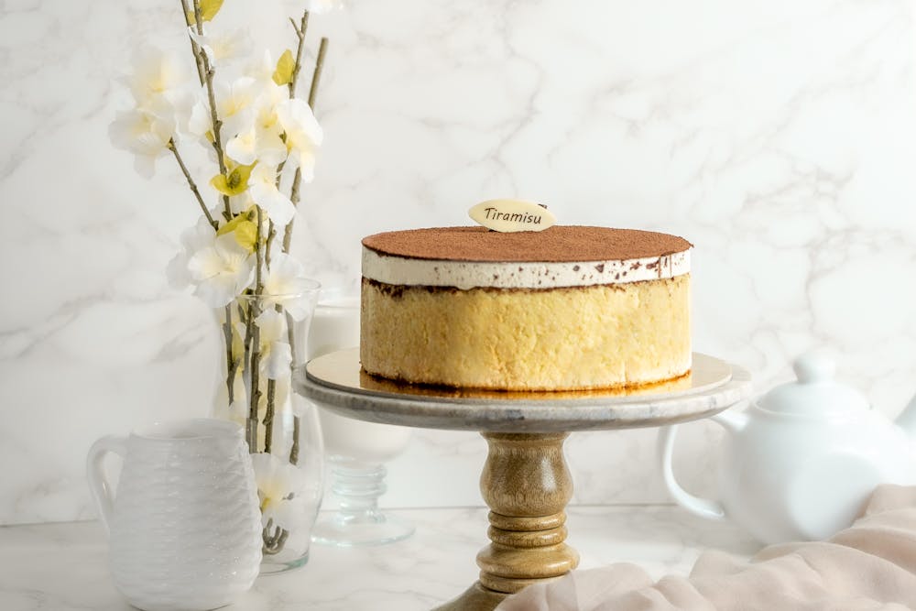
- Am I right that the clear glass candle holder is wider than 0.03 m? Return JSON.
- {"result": true}
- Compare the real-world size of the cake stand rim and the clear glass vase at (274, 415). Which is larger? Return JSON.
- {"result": "cake stand rim"}
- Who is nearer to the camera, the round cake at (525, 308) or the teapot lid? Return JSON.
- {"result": "round cake"}
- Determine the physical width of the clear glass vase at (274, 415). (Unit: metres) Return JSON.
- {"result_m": 0.08}
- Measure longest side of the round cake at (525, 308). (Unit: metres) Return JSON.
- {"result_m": 0.21}
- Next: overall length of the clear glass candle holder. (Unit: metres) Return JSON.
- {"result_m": 0.21}
